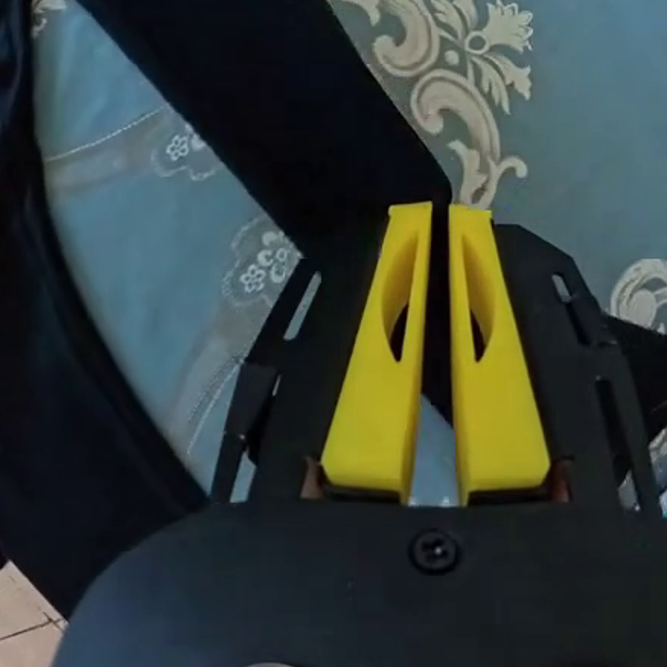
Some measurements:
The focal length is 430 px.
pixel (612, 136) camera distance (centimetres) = 31.9
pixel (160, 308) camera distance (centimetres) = 32.8
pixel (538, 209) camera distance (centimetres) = 33.0
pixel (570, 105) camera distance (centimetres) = 31.2
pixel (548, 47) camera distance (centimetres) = 30.1
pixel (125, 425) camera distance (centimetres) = 33.1
